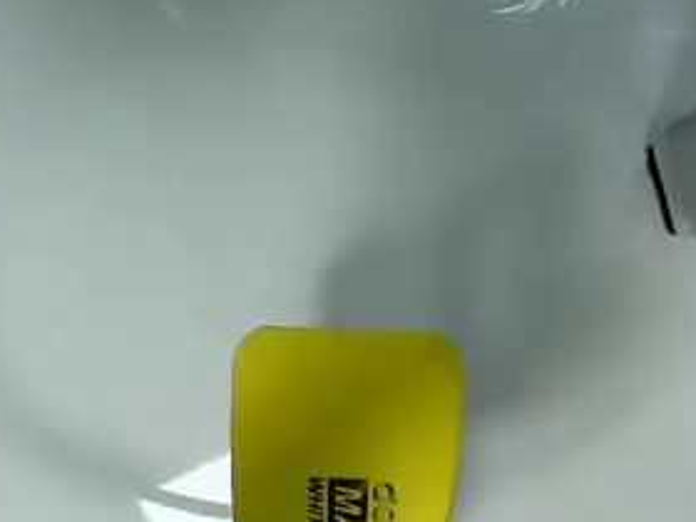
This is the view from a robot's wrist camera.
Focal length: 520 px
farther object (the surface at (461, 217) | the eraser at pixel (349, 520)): surface at (461, 217)
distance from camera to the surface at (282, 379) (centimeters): 10.3
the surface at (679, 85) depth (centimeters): 19.0
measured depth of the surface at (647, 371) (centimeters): 17.6
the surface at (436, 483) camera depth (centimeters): 10.0
